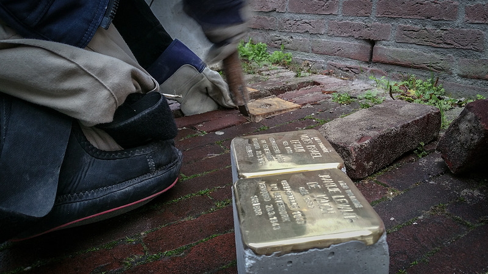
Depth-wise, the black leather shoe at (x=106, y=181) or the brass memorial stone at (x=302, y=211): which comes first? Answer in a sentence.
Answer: Comparing how far the black leather shoe at (x=106, y=181) and the brass memorial stone at (x=302, y=211) are from the camera, the nearer is the brass memorial stone.
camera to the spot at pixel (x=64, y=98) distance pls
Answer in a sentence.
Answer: The spot at pixel (x=64, y=98) lies at roughly 56 cm from the camera.
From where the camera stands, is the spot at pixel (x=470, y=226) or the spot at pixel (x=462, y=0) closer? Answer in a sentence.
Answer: Of the two, the spot at pixel (x=470, y=226) and the spot at pixel (x=462, y=0), the one nearest the camera is the spot at pixel (x=470, y=226).
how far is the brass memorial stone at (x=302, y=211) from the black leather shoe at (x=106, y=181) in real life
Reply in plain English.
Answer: Straight-line distance, the black leather shoe at (x=106, y=181) to the brass memorial stone at (x=302, y=211): 22 cm.
